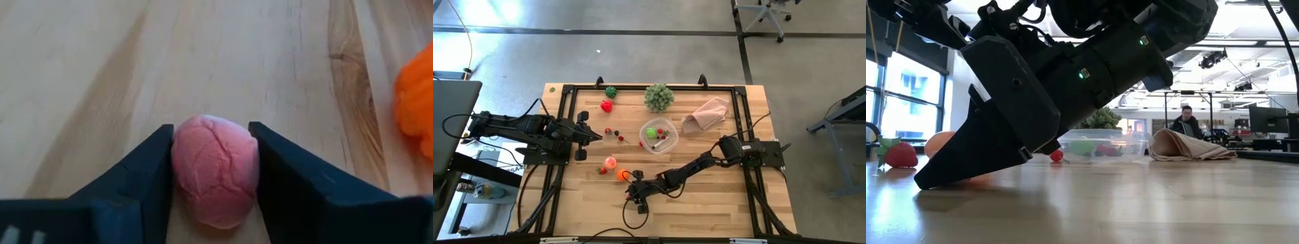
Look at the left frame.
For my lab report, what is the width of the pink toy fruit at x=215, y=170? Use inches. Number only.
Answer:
0.9
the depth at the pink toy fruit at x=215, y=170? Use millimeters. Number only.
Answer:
81
